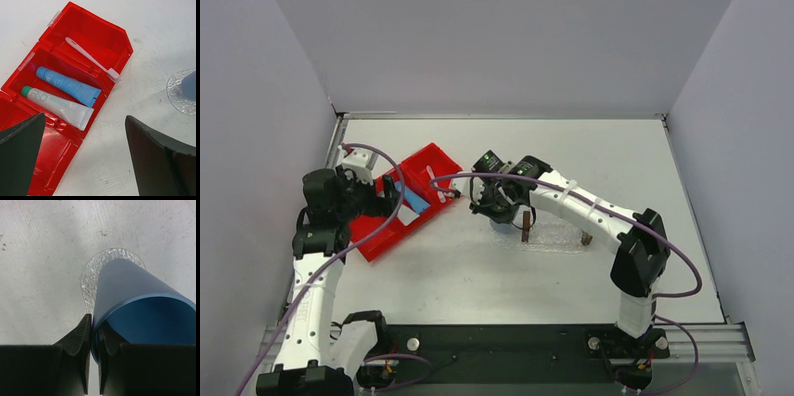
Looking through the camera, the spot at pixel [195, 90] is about 328 millimeters away.
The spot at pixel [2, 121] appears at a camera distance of 312 millimeters.
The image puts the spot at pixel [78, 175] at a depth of 332 millimeters.
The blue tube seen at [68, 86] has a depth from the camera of 334 millimeters.
